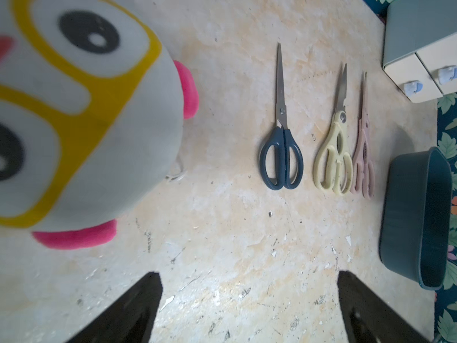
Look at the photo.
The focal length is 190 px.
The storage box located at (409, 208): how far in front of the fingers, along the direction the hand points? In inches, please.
8 in
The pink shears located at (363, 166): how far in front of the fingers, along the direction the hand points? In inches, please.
9 in
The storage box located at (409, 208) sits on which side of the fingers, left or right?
Right
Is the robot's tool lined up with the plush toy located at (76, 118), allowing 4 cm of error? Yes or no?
No
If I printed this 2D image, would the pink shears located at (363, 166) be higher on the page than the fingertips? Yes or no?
Yes
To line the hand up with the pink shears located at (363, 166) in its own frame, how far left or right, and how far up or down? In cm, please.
19 cm right, 5 cm down
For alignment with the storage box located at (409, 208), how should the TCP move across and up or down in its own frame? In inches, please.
11 in right, 5 in down
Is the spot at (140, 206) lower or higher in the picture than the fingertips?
Higher
